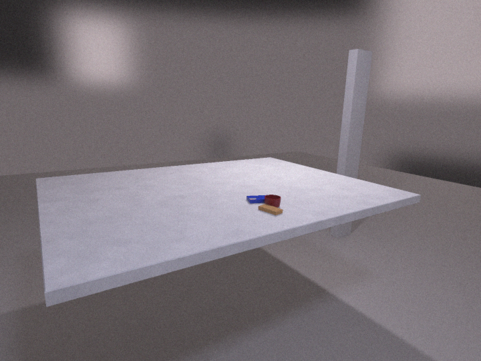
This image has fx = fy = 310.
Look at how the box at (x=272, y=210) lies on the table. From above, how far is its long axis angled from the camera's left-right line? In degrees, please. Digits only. 45
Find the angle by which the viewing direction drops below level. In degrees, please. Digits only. 14
